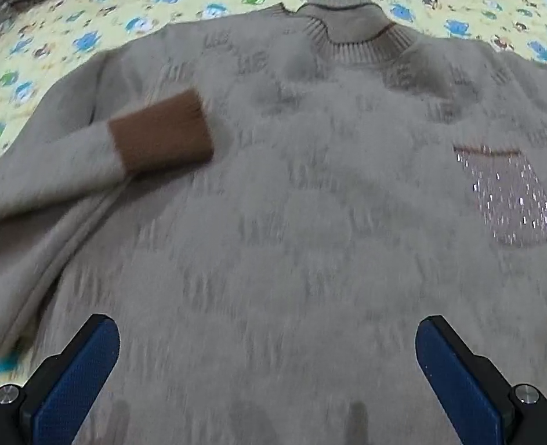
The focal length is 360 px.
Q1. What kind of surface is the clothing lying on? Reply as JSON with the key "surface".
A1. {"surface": "patterned fabric"}

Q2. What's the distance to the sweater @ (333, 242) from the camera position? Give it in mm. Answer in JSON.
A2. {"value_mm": 202}

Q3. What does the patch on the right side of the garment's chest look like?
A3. It looks speckled, with many small light dots and a brownish strip along its top edge.

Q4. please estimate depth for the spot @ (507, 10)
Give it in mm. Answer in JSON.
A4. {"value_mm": 376}

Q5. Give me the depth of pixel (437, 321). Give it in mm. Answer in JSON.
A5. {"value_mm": 102}

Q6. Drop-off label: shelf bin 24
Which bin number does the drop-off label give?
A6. The label gives bin number 24.

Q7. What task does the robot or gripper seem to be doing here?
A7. It seems to be folding a piece of clothing that is laid out flat.

